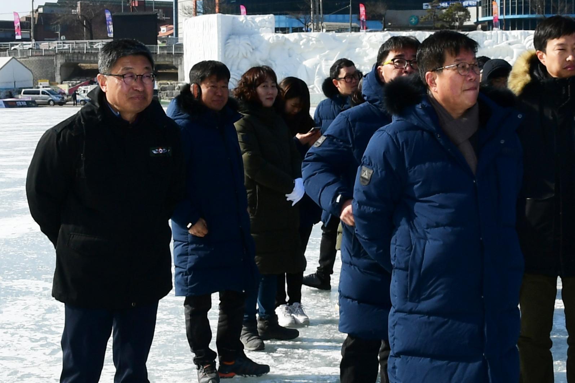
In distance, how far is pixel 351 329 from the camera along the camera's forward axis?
3.35m

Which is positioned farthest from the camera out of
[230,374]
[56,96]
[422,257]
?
[56,96]

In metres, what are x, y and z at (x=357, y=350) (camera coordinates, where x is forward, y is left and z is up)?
(3.39, -0.26, -0.58)

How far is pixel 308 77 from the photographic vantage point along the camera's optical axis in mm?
37100

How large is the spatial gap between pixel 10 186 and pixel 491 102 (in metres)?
10.4

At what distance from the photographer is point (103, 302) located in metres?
2.99

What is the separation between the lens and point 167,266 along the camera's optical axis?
3.16 m

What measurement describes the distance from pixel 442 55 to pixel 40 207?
1340 millimetres

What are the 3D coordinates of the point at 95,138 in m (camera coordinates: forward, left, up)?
(2.98, 0.60, 0.17)

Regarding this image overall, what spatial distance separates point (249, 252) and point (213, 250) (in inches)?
7.1

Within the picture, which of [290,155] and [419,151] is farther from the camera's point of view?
[290,155]

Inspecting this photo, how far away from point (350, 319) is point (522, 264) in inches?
34.6

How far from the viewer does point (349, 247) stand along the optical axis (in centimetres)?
339

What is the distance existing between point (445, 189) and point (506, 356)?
1.67 ft

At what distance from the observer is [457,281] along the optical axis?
2.52m

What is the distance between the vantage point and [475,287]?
253 centimetres

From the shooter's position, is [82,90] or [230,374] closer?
[230,374]

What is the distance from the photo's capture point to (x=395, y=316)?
8.70 ft

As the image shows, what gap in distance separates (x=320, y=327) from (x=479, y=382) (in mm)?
2823

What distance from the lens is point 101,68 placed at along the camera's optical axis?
298 centimetres

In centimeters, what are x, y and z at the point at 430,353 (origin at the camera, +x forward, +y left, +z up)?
(257, -40, -45)

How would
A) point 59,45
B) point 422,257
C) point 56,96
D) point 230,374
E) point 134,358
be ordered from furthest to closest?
point 59,45
point 56,96
point 230,374
point 134,358
point 422,257
